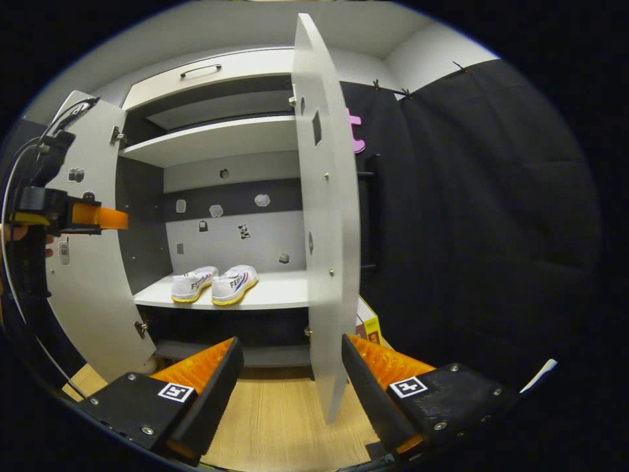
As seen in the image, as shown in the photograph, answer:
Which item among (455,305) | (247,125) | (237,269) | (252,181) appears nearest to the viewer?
(247,125)

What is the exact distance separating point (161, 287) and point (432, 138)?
1.339 m

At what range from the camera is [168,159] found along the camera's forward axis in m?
0.515

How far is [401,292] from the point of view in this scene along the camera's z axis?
0.939m

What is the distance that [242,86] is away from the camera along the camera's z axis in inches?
16.50

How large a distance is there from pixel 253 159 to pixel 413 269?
89.0 centimetres

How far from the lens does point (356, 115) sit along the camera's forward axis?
869 mm

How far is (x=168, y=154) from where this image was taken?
472mm

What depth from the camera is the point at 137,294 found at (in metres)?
0.401

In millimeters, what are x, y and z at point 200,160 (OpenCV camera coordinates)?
(-390, -308, 602)

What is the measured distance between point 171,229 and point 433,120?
1.325 metres

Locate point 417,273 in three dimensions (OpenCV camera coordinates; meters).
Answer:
(0.518, 0.205, 0.927)

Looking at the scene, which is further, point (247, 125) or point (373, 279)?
point (373, 279)

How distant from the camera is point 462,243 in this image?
768 mm

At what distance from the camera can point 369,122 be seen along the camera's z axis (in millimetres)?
881

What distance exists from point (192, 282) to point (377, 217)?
79.1 centimetres

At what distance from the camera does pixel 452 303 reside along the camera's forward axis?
2.617 feet

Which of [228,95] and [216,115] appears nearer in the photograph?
[228,95]

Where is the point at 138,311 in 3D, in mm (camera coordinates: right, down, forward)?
(-477, 237, 382)

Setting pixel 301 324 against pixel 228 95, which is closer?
pixel 228 95

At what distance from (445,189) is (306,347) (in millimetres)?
935

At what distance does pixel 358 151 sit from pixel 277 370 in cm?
105.2

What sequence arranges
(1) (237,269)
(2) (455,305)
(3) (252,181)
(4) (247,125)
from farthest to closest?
1. (2) (455,305)
2. (3) (252,181)
3. (1) (237,269)
4. (4) (247,125)
